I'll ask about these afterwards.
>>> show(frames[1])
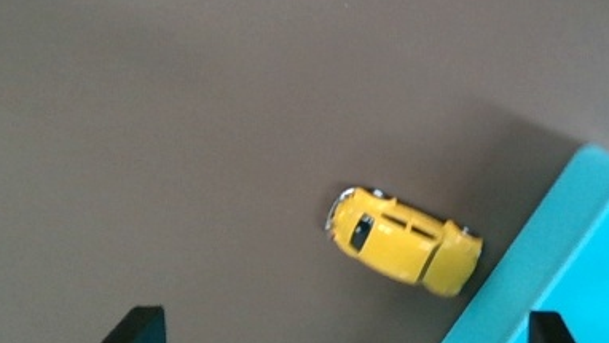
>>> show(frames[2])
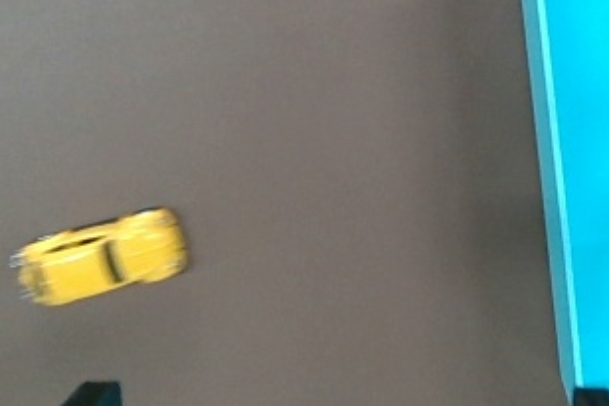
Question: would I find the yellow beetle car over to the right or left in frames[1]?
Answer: right

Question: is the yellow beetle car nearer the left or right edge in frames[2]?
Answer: left

